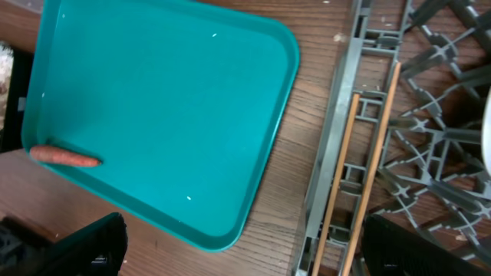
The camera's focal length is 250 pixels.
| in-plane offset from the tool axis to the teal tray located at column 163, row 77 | Left 115 millimeters, up 3 millimeters |
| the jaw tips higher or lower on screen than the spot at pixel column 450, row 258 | Higher |
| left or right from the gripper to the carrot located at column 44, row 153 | Left |
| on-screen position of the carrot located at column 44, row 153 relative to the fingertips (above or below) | Above |
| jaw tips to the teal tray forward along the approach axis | 280 millimeters |
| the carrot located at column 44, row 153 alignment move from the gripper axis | Left 317 millimeters, down 115 millimeters |
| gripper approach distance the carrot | 271 millimeters |
